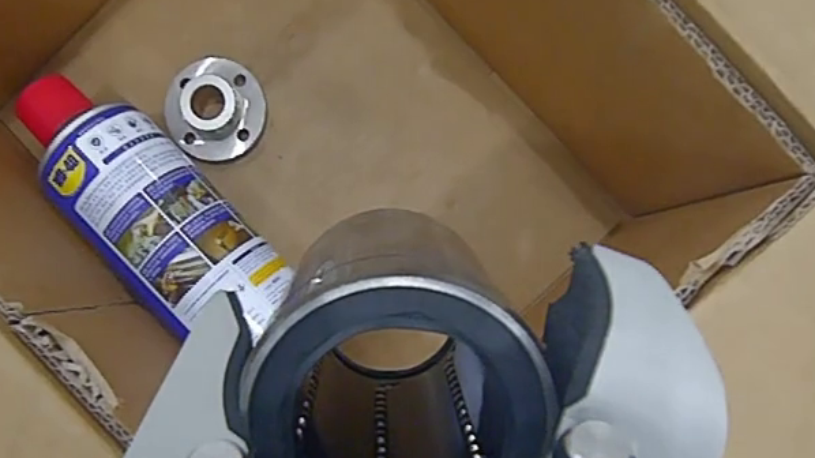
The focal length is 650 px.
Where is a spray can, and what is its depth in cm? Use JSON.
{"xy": [116, 175], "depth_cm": 30.4}
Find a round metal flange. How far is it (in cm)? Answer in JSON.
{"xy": [213, 109], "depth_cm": 35.9}
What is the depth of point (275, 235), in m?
0.36
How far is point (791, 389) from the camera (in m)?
0.21
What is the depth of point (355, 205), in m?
0.36
